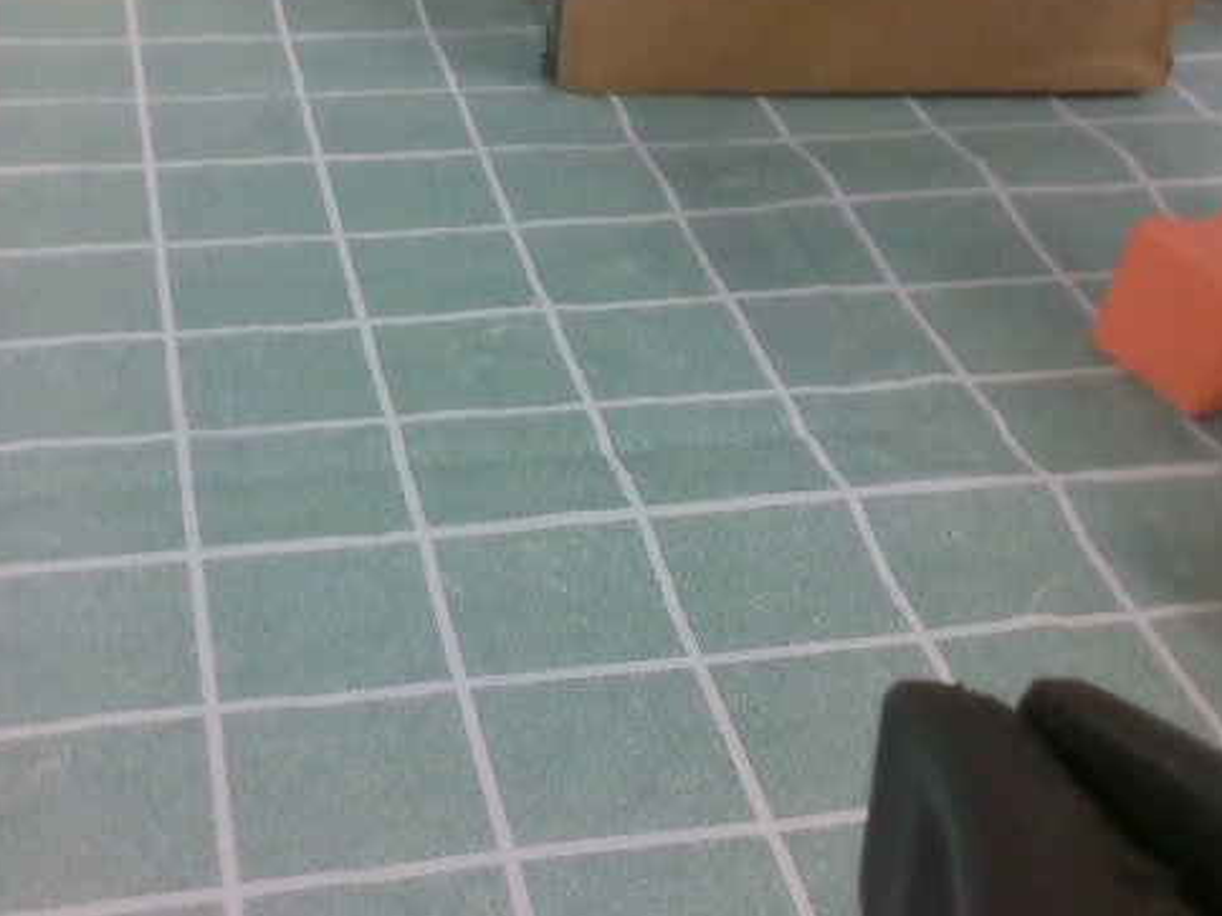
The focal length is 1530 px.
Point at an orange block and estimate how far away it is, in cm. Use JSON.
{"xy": [1165, 330], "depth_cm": 36.5}
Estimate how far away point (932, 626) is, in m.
0.32
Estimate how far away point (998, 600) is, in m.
0.33
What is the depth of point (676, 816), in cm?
27.9
